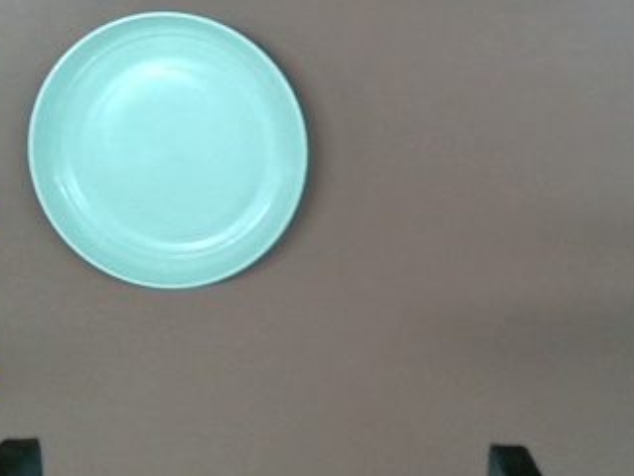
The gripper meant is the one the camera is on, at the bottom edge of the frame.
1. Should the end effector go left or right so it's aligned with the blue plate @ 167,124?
left
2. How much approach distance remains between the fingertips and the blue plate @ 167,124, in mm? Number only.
400
